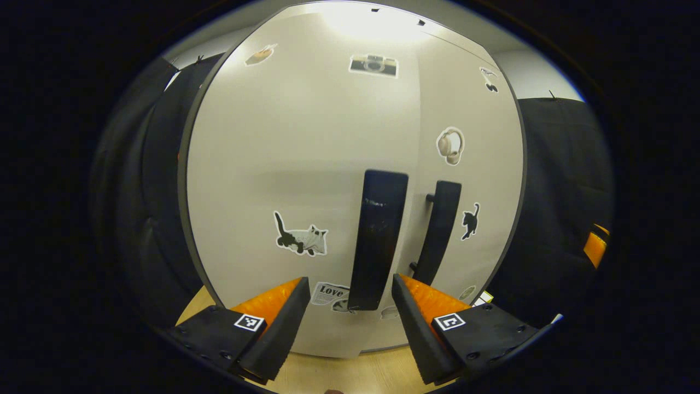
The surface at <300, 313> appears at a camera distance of 10.8 cm.
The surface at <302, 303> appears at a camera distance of 12.0 cm.
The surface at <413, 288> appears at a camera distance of 11.4 cm.
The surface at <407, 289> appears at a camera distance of 11.3 cm.
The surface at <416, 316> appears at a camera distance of 7.5 cm.
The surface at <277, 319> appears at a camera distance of 7.3 cm.
